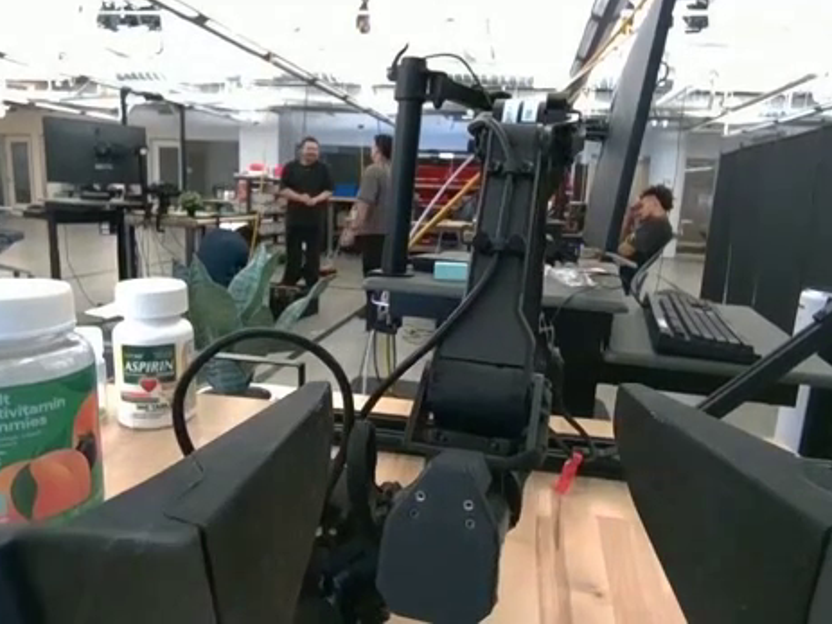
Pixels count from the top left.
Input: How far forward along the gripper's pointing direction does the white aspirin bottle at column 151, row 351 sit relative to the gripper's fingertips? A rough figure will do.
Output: About 24 centimetres.
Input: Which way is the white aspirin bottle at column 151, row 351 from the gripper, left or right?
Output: Left.
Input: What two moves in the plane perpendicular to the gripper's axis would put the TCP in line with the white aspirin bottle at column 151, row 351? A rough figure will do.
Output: Left: 19 centimetres; down: 10 centimetres.
